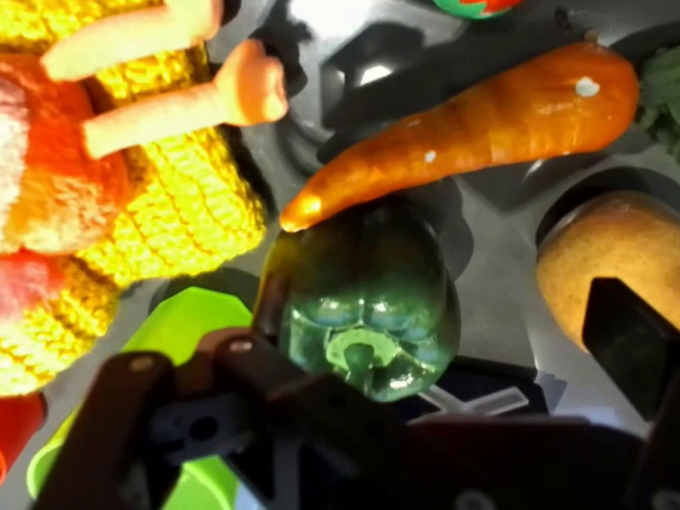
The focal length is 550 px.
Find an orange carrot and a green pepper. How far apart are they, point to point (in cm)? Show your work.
Orange carrot: at (551, 108), depth ≈ 19.4 cm
Green pepper: at (357, 307), depth ≈ 19.8 cm
Gap across the image ≈ 9.8 cm
Depth gap = 19.8 - 19.4 = 0.4 cm
Total distance = √(gap across the image² + depth gap²) = √(9.8² + 0.4²) = 9.8 cm
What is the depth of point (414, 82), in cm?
23.7
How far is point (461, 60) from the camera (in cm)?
23.1
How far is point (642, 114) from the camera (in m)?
0.217
